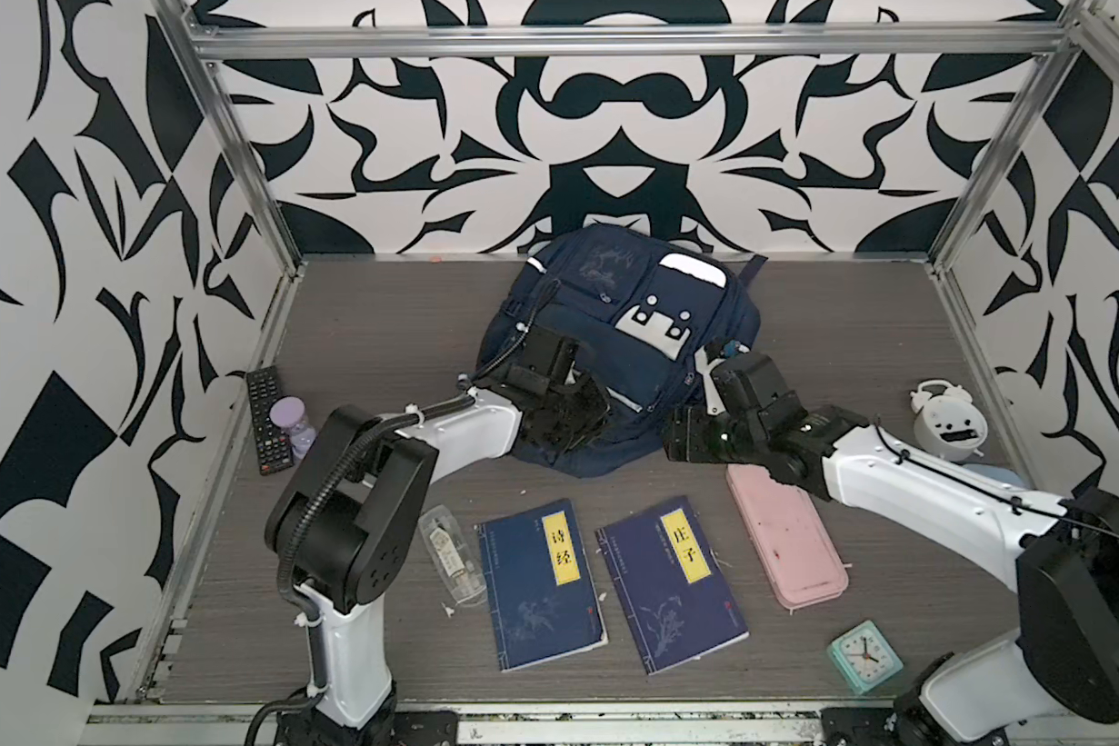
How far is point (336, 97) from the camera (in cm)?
103.9
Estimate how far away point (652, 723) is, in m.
0.779
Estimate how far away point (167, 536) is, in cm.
93.5
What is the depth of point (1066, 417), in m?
0.974
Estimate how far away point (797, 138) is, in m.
1.114
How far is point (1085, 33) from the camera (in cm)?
90.6
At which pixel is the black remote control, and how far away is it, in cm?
(264, 383), 104.0 cm
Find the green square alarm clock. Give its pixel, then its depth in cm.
(864, 653), 80.4 cm
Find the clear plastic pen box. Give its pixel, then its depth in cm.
(462, 574), 86.6 cm
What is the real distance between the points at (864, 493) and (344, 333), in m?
0.846
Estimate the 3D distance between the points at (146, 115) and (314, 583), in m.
0.689
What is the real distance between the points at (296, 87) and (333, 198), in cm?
22.0
